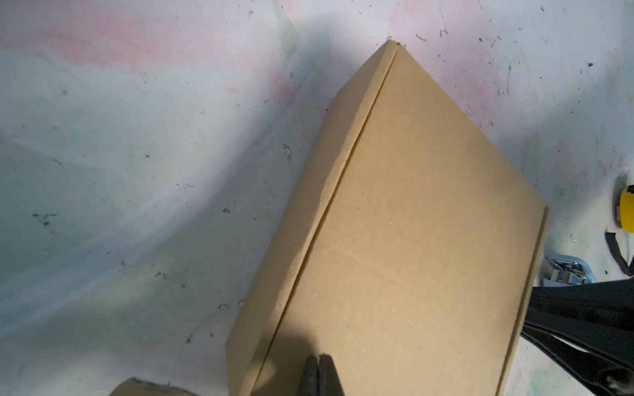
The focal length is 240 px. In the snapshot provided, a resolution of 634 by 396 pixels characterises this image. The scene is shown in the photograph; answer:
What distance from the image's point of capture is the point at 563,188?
26.8 centimetres

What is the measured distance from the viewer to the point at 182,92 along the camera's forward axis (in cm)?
12.8

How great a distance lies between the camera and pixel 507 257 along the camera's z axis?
0.446 ft

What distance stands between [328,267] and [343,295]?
0.042 ft

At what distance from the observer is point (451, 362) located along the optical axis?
0.114 meters

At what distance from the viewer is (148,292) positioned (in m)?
0.114

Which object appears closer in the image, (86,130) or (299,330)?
(299,330)

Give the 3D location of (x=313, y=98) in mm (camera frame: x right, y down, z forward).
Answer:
(-2, -55, 156)

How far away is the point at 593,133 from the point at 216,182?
421 mm

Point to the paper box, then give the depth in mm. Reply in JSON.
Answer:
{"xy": [413, 232], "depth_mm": 112}

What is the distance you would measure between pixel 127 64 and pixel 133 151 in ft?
0.123

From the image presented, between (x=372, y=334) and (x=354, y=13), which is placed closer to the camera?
(x=372, y=334)

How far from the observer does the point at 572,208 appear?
27.4cm

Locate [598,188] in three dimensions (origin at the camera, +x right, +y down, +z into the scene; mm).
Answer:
(346, -10, 302)

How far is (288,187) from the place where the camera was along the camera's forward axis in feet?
0.476

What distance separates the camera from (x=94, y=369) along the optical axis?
0.103 metres

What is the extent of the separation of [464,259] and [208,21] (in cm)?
17.5

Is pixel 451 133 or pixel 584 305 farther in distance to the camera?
pixel 584 305
